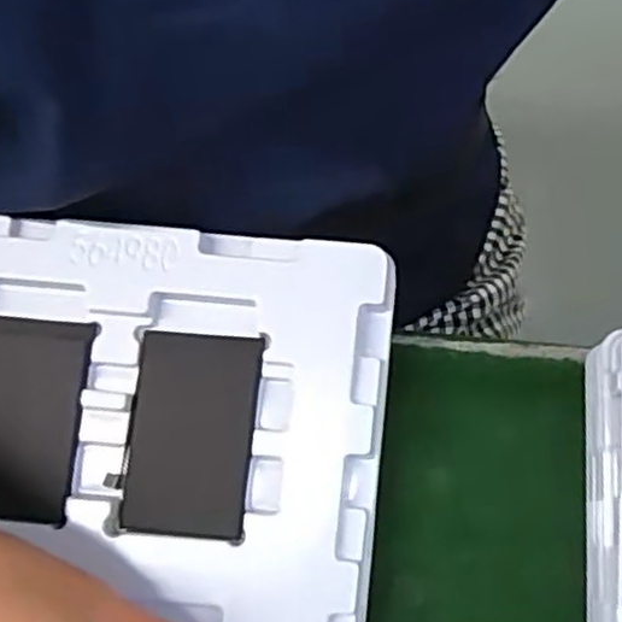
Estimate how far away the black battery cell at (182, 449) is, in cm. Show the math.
Endpoints: (202, 334), (178, 536)
Real size ≈ 8.2 cm
Apparent size = √((202 - 178)² + (536 - 334)²) = 203 px
Focal length ≈ 830 px
Depth = focal length × real size / apparent size = 830 × 8.2 / 203 = 33.5 cm
